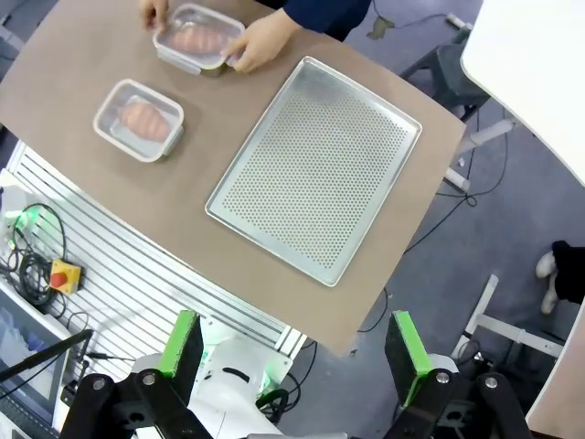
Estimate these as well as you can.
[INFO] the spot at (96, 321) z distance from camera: 0.769m
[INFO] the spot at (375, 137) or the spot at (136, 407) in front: the spot at (136, 407)
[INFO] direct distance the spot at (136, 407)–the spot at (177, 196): 0.614m
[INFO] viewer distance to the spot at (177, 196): 0.655m
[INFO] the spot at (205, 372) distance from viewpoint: 0.643m
